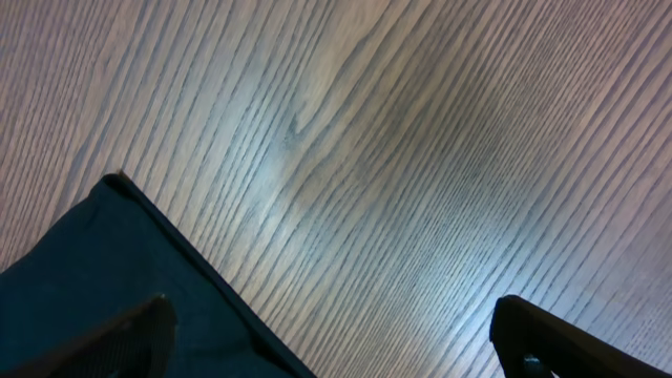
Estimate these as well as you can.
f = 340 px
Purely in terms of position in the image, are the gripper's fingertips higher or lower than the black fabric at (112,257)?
lower
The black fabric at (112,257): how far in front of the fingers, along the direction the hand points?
121mm
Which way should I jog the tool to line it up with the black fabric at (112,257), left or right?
left
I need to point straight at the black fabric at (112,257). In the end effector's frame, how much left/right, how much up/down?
left: 154mm, then down: 71mm
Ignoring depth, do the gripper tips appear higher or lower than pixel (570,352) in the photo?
higher
